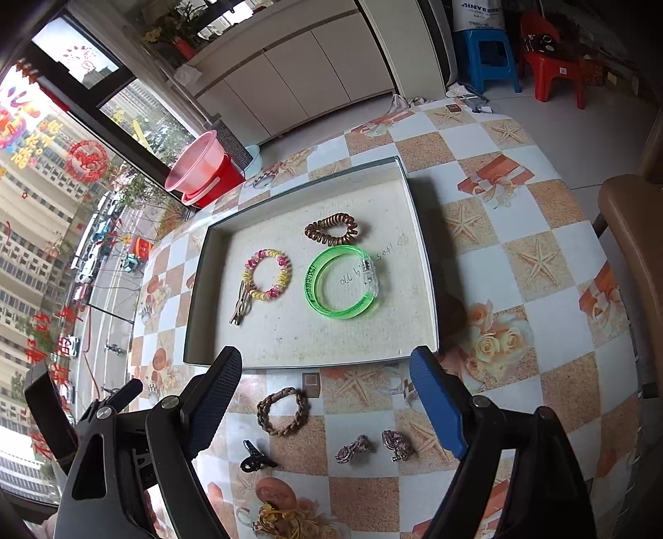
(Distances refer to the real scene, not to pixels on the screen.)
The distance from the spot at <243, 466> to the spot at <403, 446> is 0.164 m.
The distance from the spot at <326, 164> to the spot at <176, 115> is 1.538 m.
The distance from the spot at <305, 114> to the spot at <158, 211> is 1.066 m.
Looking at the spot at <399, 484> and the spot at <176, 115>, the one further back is the spot at <176, 115>.
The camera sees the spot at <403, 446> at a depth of 0.171 m.
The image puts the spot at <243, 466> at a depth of 0.206 m.
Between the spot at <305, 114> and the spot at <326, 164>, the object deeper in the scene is the spot at <305, 114>.
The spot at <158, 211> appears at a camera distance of 1.177 m.
